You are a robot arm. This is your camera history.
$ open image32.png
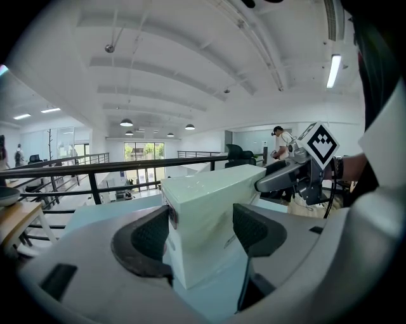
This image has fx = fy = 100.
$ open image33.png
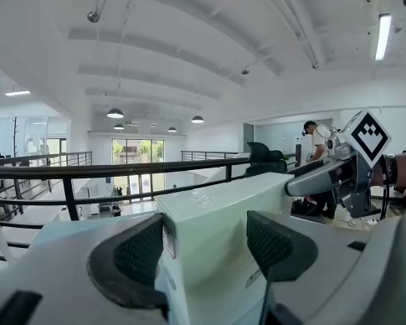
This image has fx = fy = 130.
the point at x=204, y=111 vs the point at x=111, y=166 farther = The point at x=204, y=111
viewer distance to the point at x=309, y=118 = 3.82 m
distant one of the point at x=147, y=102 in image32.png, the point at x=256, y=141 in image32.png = The point at x=256, y=141 in image32.png
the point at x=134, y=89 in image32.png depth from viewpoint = 2.88 m
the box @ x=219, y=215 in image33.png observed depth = 0.10 m
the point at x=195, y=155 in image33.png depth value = 6.79 m
